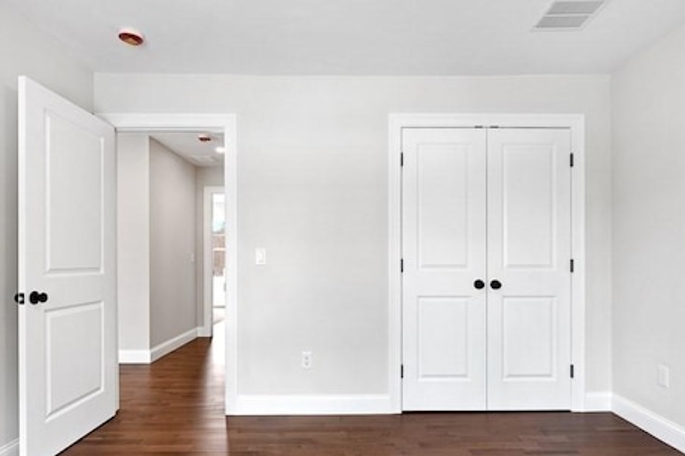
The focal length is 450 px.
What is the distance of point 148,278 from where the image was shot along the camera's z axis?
4.96m

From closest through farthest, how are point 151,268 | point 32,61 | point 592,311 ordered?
point 32,61, point 592,311, point 151,268

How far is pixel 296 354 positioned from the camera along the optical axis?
10.4 ft

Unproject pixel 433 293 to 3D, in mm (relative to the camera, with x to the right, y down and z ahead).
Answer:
(654, 475, 3194)

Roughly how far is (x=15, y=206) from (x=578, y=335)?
3.63 metres

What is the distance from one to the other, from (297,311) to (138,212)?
2.76 metres

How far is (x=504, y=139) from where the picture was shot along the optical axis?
3257mm

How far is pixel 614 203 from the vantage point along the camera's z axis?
126 inches

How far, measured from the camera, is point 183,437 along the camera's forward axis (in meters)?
2.77

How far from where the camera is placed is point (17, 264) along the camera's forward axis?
2501mm

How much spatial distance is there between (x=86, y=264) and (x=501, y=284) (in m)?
2.75

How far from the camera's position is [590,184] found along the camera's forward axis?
10.6 ft

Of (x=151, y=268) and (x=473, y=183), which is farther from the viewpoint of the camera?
(x=151, y=268)

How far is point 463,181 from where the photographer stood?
3243 millimetres

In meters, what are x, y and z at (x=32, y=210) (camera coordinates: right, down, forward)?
(-1.60, -0.08, 2.39)

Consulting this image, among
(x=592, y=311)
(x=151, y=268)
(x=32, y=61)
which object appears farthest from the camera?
(x=151, y=268)

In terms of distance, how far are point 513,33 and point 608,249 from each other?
5.46 ft

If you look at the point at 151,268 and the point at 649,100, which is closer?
the point at 649,100

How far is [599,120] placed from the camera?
3.28 m

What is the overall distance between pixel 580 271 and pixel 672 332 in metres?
0.71

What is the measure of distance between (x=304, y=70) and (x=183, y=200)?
3.48 meters

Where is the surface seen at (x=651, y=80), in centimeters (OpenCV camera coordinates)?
(193, -91, 286)

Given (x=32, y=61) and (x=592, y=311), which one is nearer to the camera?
(x=32, y=61)
